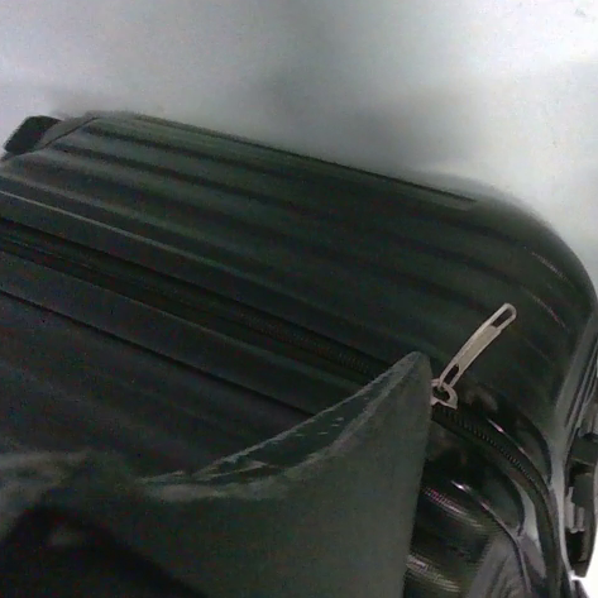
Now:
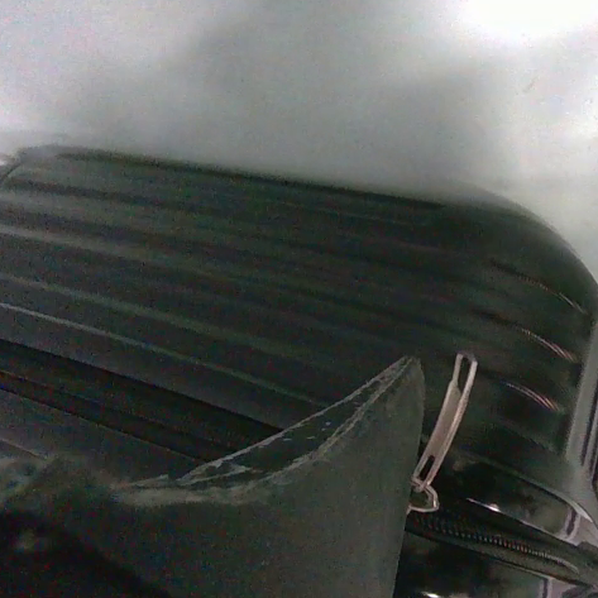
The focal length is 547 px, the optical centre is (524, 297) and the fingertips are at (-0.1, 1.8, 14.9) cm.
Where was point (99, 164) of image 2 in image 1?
[174, 129]
